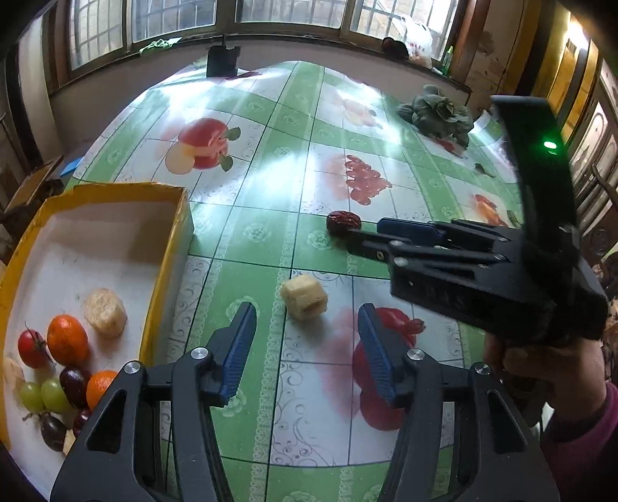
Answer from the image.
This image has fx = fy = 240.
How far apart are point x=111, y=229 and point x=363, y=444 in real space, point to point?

Roughly 0.254 meters.

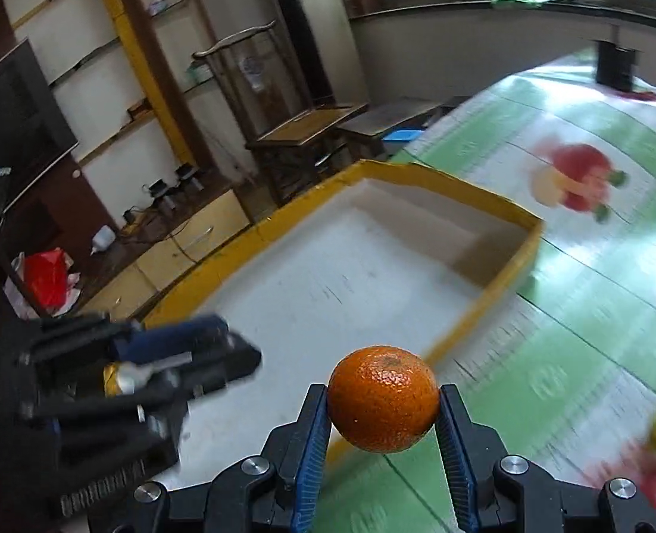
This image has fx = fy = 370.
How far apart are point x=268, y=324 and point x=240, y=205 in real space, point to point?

Roughly 1.558 meters.

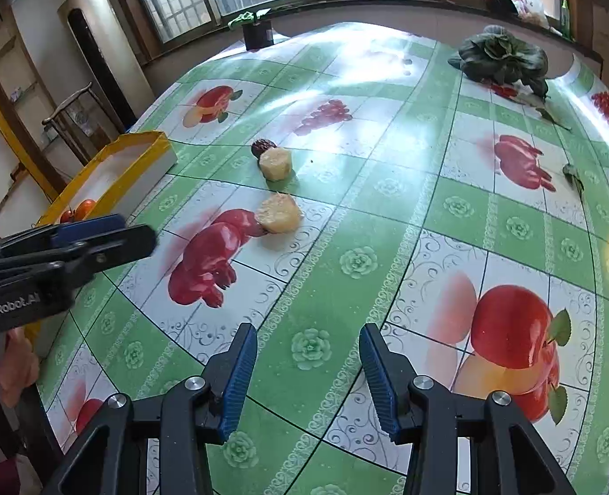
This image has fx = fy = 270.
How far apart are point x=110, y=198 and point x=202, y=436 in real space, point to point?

Roughly 0.258 meters.

